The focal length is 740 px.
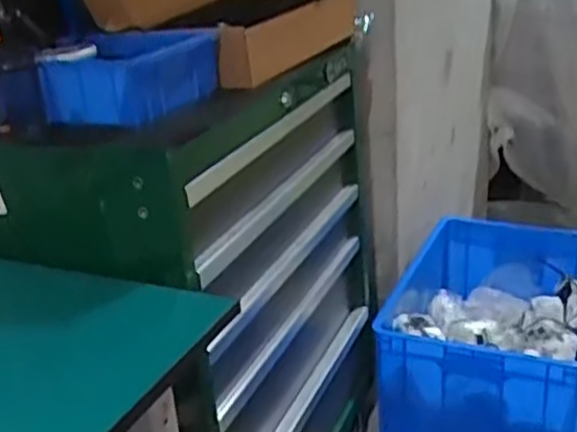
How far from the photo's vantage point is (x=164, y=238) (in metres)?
0.828

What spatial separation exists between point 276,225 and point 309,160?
0.157 metres

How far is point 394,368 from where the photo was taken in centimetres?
153.9

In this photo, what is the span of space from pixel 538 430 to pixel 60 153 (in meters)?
1.068

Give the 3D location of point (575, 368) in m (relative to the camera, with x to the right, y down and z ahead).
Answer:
(0.519, 0.277, 1.362)

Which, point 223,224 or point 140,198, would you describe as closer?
point 140,198

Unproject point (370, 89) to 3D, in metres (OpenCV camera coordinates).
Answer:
(0.178, -0.276, 1.619)

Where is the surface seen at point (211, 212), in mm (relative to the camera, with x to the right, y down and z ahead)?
(-141, -7, 1357)

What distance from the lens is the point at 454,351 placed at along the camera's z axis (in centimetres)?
143.8

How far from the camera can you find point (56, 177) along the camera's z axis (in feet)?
2.825

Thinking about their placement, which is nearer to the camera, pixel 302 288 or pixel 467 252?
pixel 302 288

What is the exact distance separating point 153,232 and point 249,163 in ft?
1.593

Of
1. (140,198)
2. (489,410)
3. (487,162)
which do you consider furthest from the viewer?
(487,162)

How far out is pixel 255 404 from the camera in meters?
1.753

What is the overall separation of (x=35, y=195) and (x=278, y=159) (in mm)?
521

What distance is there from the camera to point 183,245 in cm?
83.3

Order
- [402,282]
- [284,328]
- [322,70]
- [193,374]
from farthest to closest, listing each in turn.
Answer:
1. [402,282]
2. [284,328]
3. [322,70]
4. [193,374]

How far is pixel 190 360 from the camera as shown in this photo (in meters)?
0.918

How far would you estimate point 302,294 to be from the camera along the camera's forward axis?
1.588m

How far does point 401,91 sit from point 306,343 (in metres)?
0.623

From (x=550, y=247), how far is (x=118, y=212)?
53.09 inches

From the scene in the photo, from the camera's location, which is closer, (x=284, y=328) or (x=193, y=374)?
(x=193, y=374)

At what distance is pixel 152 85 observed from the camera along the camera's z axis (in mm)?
939
